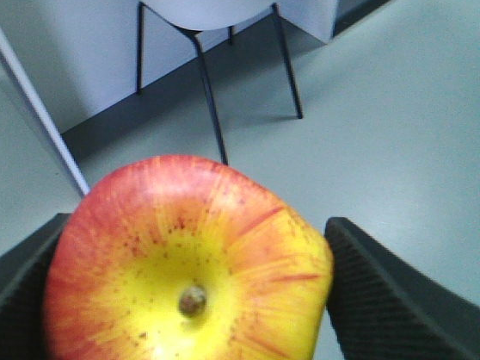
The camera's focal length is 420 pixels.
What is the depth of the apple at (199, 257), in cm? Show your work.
Real span ≈ 6.7 cm
Edge pixels: (54, 257), (332, 257)
Span in the image = 332 - 54 = 278 px
Distance from the camera = focal length × real span / span in the image = 420 × 6.7 / 278 = 10.1 cm
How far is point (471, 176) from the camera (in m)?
1.341
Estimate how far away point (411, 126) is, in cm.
148.0
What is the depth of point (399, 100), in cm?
155.8
